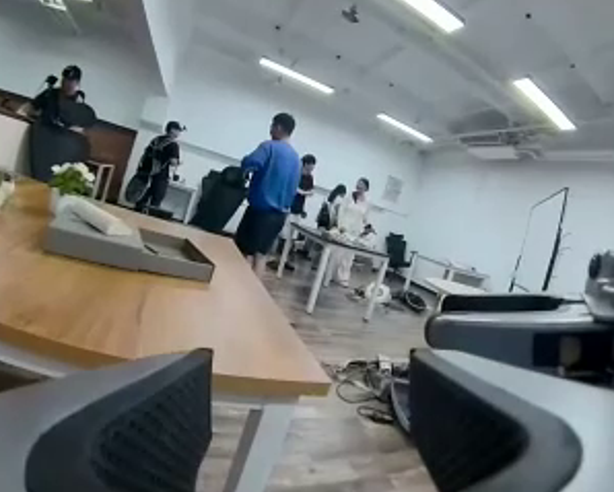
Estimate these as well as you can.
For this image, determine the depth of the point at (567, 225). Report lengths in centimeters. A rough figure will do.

It's roughly 378 cm from the lens.

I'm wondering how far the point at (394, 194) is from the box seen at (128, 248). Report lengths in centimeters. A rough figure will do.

Just about 616 cm.

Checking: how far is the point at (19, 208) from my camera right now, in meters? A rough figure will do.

It's roughly 0.60 m from the lens.

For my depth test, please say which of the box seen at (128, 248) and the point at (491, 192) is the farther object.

The more distant is the point at (491, 192).

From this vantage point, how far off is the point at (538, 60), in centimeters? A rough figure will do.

Looks like 294 cm.

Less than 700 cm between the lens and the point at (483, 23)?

Yes

